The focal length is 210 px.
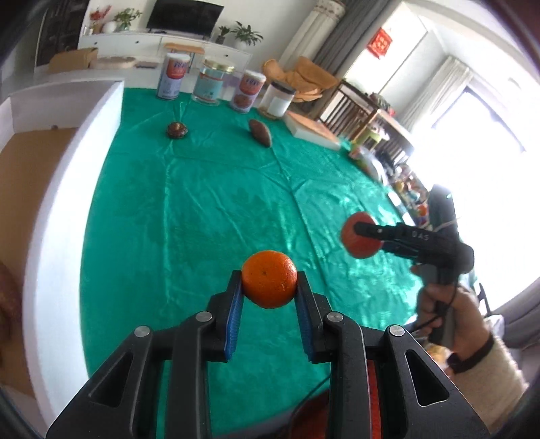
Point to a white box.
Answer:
(61, 189)

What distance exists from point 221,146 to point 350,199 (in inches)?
13.97

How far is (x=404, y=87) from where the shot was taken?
223.1 centimetres

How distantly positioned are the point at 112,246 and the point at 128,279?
0.048 m

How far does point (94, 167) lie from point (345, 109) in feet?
8.218

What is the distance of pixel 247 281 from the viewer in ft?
0.362

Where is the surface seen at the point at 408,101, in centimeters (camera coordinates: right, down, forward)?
(237.1, -205.5, 245.9)

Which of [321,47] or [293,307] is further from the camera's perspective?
[321,47]

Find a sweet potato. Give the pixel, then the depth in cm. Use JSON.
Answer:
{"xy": [261, 132], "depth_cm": 46.3}

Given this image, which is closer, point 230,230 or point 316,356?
point 316,356

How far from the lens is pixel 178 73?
1.223ft

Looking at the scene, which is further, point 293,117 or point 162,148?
point 293,117

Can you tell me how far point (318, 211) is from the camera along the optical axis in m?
0.427

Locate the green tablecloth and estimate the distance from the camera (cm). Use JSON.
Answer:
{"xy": [209, 209], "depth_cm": 30.3}

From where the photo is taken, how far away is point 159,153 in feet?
1.040

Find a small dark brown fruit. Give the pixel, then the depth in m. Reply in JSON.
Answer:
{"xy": [176, 130], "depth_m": 0.344}

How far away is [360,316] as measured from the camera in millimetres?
317

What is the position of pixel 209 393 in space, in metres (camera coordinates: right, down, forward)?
(-0.062, 0.183, 0.163)

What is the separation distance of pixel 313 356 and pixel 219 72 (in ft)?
1.889

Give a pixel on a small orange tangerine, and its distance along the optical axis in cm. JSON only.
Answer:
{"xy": [269, 284], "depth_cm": 10.8}

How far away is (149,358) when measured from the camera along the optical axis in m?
0.052

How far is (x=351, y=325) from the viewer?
0.231 feet
